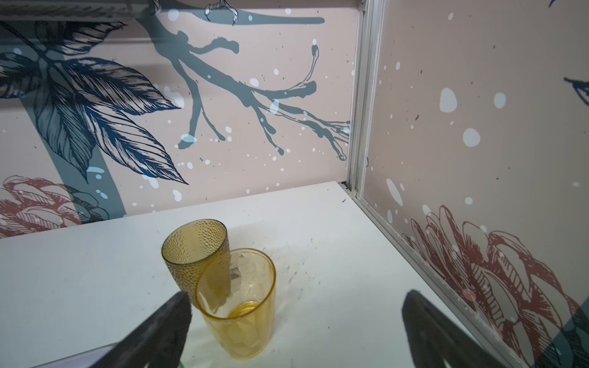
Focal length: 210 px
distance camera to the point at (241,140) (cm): 50.4
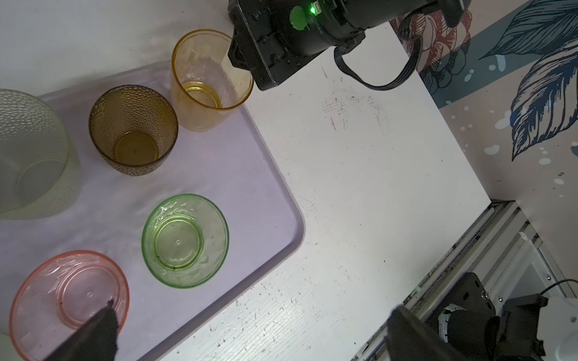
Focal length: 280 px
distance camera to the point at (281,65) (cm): 21.2
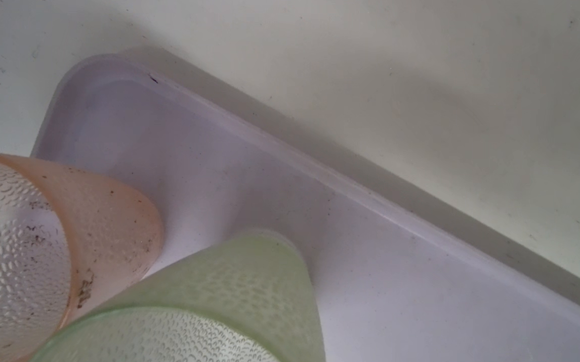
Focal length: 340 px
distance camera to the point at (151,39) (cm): 20.4
